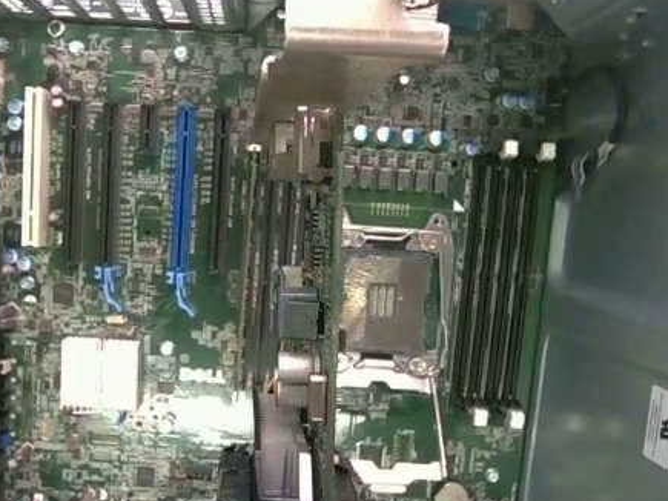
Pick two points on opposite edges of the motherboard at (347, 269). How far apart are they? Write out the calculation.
True size: about 30.2 cm
Endpoints: (4, 271), (541, 268)
Size in the image = sqrt((541 - 4)^2 + (271 - 268)^2) = 537 px
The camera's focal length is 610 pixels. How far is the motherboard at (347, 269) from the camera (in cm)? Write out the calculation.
Distance = focal length * true size / size in the image = 610 * 30.2 / 537 = 34.3 cm
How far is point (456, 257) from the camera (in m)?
0.340
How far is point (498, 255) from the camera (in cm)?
33.8
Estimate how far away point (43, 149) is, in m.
0.329
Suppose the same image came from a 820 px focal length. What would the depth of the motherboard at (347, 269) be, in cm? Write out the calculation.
Distance = focal length * true size / size in the image = 820 * 30.2 / 537 = 46.1 cm
